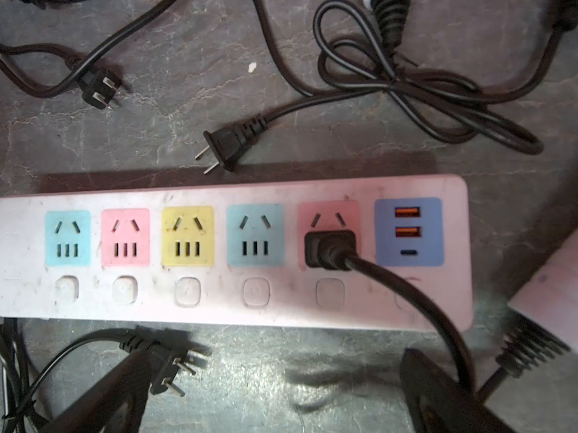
Input: Is the gripper pointing at the blue USB block near (x=408, y=219) tightly enough, meaning within 5cm? Answer yes or no.
Output: no
Input: Is the gripper pointing at the black plug near (x=229, y=142) tightly enough, meaning within 3.4cm? Answer yes or no.
Output: no
Input: Is the gripper pointing at the power strip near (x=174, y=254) tightly enough, meaning within 2.8cm? Answer yes or no.
Output: no
Input: What's the approach distance from the fingertips to the power strip (cm)?
Output: About 6.8cm along the axis.
Input: Tell me the distance from the viewpoint to the blue USB block near (x=408, y=219). Use cm.
Output: Depth: 13.7cm.
